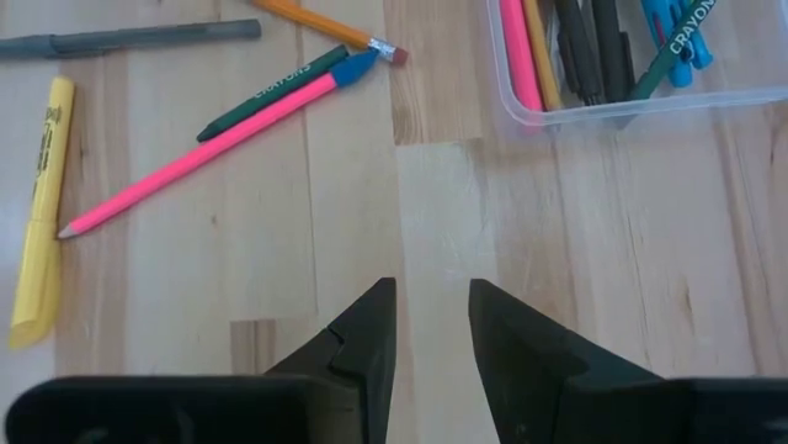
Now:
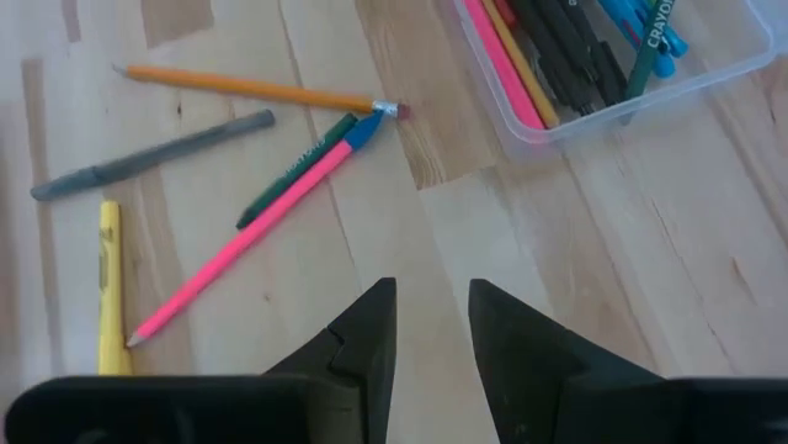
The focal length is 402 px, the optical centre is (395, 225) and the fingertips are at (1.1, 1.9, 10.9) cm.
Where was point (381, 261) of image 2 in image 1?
[339, 211]
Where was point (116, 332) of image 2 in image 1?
[48, 220]
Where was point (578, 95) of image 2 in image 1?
[588, 83]
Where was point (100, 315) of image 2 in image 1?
[33, 198]
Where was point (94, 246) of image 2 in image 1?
[38, 123]
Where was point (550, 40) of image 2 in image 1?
[575, 13]
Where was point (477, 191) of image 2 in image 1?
[456, 161]
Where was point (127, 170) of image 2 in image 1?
[90, 48]
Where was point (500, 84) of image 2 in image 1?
[505, 53]
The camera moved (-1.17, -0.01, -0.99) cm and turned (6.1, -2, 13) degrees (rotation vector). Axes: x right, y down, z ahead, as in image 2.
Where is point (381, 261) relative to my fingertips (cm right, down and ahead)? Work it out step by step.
Match in image 1: (339, 211)
Lens distortion: small
Corrected for the turn = (339, 211) rotated by (-6.1, 2, -13) degrees = (356, 265)
Shift in x = 356 − 381 = -25 px
Pixels from centre = 356 − 395 = -39 px
Depth = (focal length × move right − pixels from centre × move ahead) / shift = (402 × (-1.17) − (-39) × (-0.99)) / (-25) = (-470.34 − 38.61) / (-25) = -508.95 / (-25) = 20.4 cm
Right of the camera = (x − centre x) × depth / focal length = (381 − 395) × 20.4 / 402 = -0.7 cm
Down from the camera = (y − centre y) × depth / focal length = (261 − 225) × 20.4 / 402 = 1.8 cm
From the fingertips = (right, down, depth) − fingertips = (-0.7, 1.8, 20.4) − (1.1, 1.9, 10.9) = (-1.8, -0.1, 9.5) cm
If I closed now, would that point be between the fingertips? no
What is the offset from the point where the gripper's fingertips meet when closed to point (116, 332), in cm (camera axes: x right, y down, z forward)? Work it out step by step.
Match in image 1: (48, 220)
Lens distortion: small
Corrected for the turn = (48, 220) rotated by (-6.1, 2, -13) degrees = (79, 338)
Shift in x = 79 − 116 = -37 px
Pixels from centre = 79 − 395 = -316 px
Depth = (focal length × move right − pixels from centre × move ahead) / shift = (402 × (-1.17) − (-316) × (-0.99)) / (-37) = (-470.34 − 312.84) / (-37) = -783.18 / (-37) = 21.2 cm
Right of the camera ≈ -14.9 cm
Down from the camera ≈ 5.7 cm
From the fingertips = (right, down, depth) − fingertips = (-14.9, 5.7, 21.2) − (1.1, 1.9, 10.9) = (-16.0, 3.8, 10.3) cm
If I closed now, would that point be between the fingertips? no
